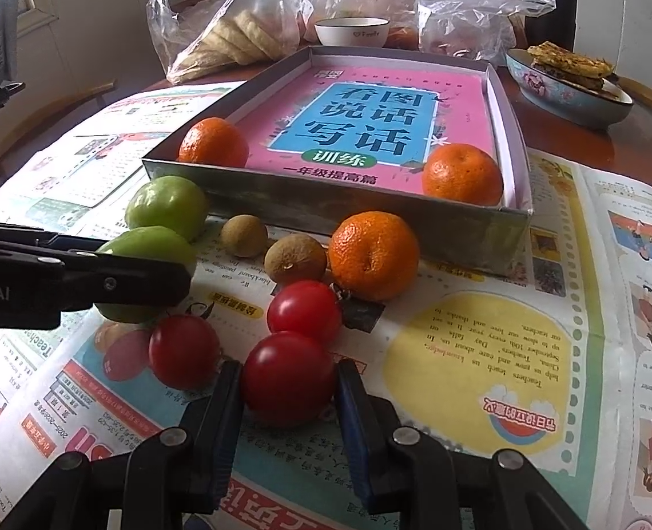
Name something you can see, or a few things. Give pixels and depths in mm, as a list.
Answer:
- newspaper [496, 366]: 132 mm

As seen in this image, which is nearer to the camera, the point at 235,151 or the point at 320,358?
the point at 320,358

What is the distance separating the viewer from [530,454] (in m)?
0.104

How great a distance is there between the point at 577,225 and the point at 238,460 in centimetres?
23.9

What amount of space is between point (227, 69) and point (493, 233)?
0.505 m

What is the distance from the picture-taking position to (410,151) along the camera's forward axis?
0.234 metres

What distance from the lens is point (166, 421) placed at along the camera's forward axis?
0.120 m

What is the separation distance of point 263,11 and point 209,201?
420 mm

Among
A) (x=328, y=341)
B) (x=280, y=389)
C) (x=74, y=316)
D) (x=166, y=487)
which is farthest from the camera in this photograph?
(x=74, y=316)

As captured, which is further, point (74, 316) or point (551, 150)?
point (551, 150)

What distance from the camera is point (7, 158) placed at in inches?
25.42

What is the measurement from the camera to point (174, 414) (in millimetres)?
123

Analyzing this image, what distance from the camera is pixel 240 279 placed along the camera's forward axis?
173 mm

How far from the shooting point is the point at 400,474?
0.226ft

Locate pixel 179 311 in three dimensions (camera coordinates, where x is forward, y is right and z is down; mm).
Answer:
(160, -71, 23)

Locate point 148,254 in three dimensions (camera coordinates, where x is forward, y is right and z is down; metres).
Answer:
(0.138, -0.076, -0.005)

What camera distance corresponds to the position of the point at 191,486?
6.2cm

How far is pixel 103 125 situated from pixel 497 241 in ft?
1.586
